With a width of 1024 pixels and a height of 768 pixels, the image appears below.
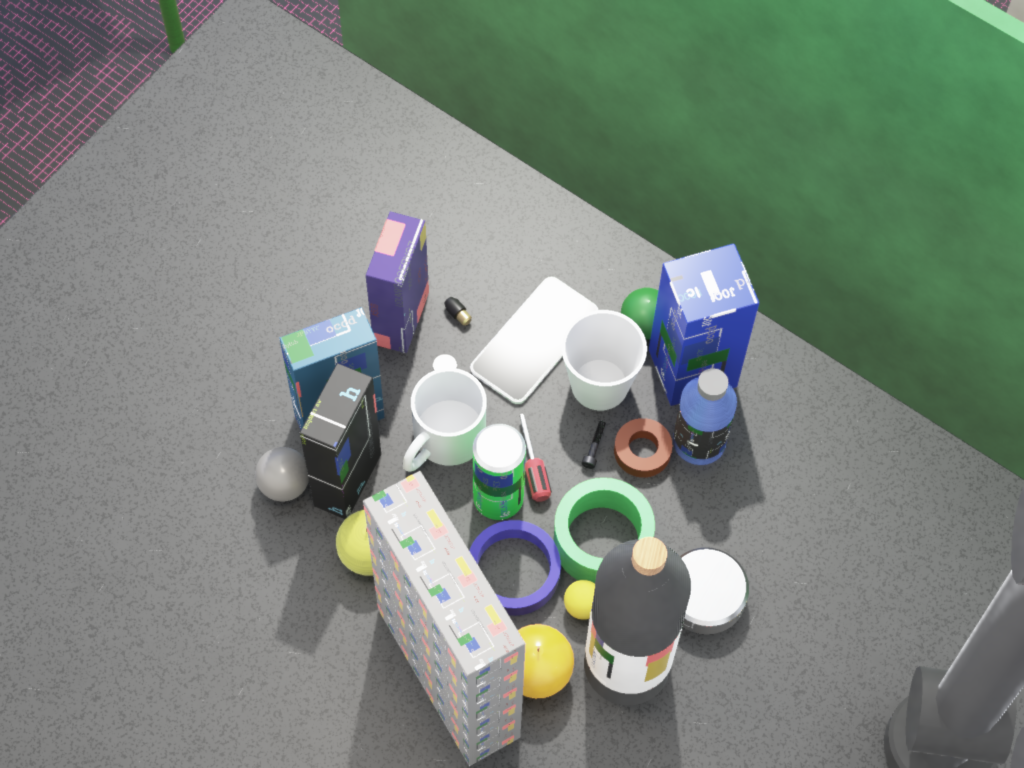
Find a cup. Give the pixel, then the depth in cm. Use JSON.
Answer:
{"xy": [602, 357], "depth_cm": 217.8}

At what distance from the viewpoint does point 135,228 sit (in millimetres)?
2252

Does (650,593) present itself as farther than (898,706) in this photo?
No

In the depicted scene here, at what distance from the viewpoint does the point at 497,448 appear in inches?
78.45

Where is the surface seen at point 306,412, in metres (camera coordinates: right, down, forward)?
(-0.212, 0.029, 2.063)

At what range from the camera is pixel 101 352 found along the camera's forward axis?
7.163 ft

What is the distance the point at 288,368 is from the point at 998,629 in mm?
754

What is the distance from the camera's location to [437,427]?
214.5 cm

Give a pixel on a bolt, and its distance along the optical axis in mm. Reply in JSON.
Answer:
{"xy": [590, 458], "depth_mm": 2119}

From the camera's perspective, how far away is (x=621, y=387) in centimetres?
209.5

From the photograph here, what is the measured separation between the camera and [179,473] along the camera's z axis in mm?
2122

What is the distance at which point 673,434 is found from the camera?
214.6 centimetres

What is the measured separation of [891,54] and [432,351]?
581mm

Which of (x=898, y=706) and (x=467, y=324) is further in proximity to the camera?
(x=467, y=324)

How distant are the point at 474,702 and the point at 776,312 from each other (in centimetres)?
92.9

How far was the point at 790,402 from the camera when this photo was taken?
2.17m

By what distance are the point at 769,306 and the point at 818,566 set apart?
1.844 ft

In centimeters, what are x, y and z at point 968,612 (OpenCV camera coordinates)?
(47.1, 23.6, 206.5)

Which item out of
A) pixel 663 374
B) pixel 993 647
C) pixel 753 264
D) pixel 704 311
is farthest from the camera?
pixel 753 264
